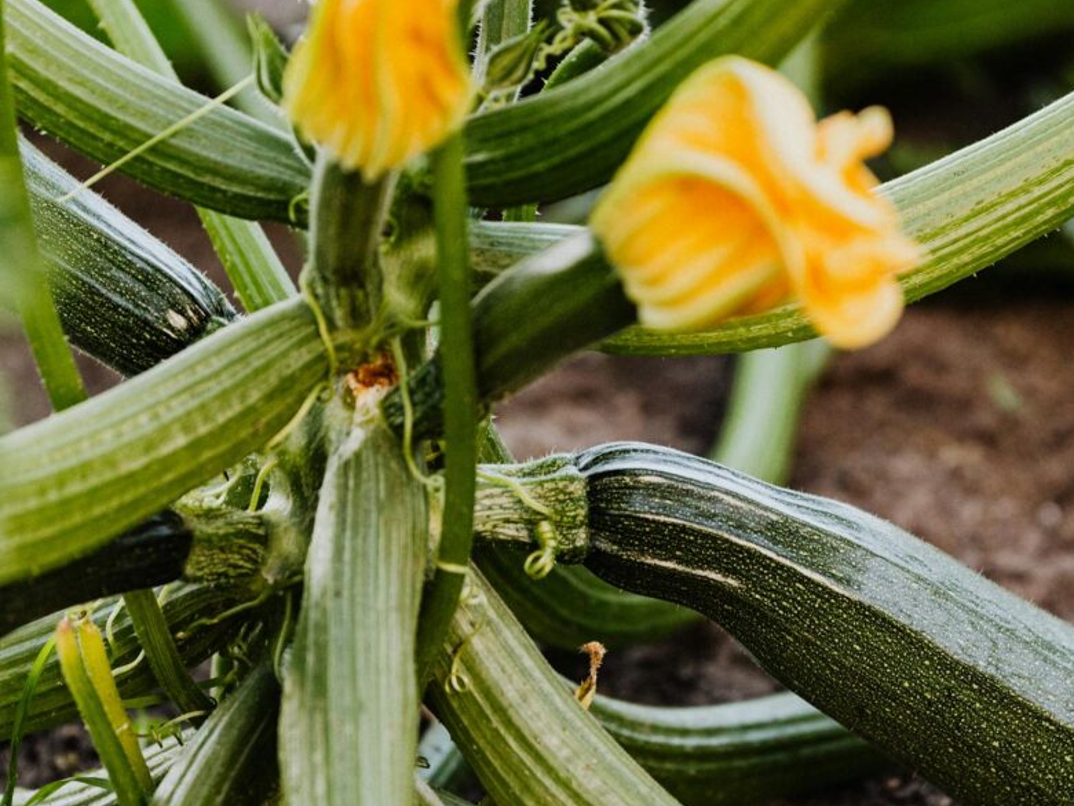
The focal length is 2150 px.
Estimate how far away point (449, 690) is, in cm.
60.1
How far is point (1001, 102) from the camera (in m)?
1.26
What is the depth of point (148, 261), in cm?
64.0
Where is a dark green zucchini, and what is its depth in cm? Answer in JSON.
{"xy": [114, 276], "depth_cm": 63.8}
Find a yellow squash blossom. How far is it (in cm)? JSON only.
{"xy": [757, 211], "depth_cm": 49.2}
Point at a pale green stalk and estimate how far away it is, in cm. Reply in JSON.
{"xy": [455, 411], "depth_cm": 53.6}
